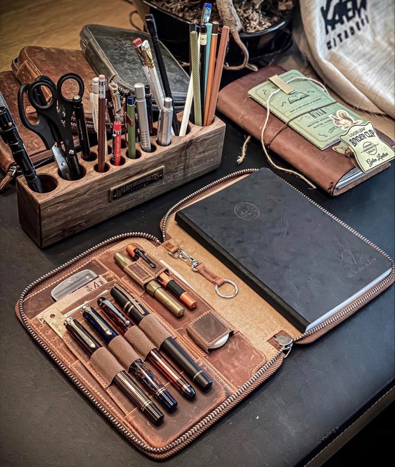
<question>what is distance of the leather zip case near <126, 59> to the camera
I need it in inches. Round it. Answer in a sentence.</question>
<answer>The camera is separated from the leather zip case near <126, 59> by 47 inches.</answer>
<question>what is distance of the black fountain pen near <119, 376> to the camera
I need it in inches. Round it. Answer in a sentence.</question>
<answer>The camera is separated from the black fountain pen near <119, 376> by 36 inches.</answer>
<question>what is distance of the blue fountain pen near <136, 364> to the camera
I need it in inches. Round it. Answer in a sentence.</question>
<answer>The camera is separated from the blue fountain pen near <136, 364> by 37 inches.</answer>
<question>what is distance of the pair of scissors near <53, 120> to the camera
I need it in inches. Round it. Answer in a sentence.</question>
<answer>The camera is separated from the pair of scissors near <53, 120> by 39 inches.</answer>
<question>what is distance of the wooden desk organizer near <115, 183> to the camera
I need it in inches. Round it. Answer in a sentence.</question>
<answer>The camera is separated from the wooden desk organizer near <115, 183> by 41 inches.</answer>
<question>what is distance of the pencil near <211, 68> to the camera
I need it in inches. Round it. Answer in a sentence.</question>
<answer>The camera is separated from the pencil near <211, 68> by 43 inches.</answer>
